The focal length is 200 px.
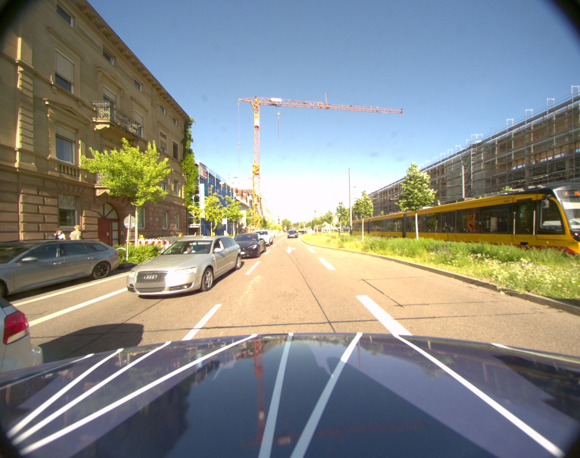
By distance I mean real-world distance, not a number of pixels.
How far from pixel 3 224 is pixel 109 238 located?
5.80 meters

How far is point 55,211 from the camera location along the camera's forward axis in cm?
1041

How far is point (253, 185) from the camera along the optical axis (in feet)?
122

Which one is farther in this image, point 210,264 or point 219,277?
point 219,277

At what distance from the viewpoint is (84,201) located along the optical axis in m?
11.9

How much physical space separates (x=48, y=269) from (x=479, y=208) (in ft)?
63.9

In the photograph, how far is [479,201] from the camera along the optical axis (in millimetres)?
12250

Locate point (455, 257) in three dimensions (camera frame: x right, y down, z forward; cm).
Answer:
(607, 96, 754)

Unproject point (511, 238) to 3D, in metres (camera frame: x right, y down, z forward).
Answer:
(11.21, 0.38, 10.35)

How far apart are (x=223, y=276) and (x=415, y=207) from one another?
1226 centimetres

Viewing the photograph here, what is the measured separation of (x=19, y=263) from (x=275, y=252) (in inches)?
458

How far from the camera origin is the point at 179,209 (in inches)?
879

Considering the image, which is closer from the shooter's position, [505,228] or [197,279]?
[197,279]

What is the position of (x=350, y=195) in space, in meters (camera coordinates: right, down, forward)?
(8.00, -4.86, 27.33)

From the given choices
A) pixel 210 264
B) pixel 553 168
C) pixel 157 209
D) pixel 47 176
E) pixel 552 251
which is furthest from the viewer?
pixel 553 168

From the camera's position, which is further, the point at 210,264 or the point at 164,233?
the point at 164,233

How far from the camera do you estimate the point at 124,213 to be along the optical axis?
15042mm

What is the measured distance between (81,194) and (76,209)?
913 mm

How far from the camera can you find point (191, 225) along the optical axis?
24.1 m

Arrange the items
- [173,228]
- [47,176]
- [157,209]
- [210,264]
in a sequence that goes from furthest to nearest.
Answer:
[173,228], [157,209], [47,176], [210,264]

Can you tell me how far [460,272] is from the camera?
6.83 metres

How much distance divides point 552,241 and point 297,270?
11.4 meters

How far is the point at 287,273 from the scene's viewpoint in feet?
25.6
